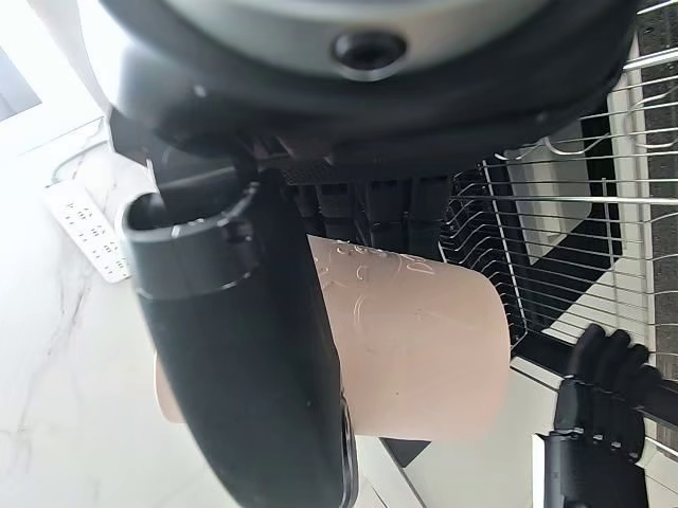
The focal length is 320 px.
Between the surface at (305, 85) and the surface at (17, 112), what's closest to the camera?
The surface at (305, 85)
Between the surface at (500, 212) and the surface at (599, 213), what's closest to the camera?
The surface at (500, 212)
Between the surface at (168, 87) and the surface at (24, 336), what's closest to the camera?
The surface at (168, 87)
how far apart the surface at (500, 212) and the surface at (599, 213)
23.6 cm
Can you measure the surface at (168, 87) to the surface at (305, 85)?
2.1 cm
